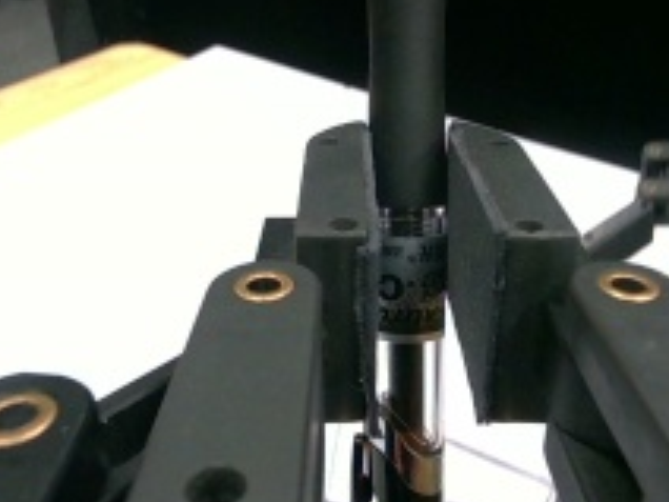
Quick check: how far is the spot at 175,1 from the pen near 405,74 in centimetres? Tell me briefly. 124.0 cm
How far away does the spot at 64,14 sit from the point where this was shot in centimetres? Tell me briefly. Close to 140.0 cm.
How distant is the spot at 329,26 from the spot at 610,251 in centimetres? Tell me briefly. I get 78.9 cm.
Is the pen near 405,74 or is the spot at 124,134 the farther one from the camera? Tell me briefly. The spot at 124,134 is further.
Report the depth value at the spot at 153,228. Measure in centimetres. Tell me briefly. About 37.3 cm from the camera.
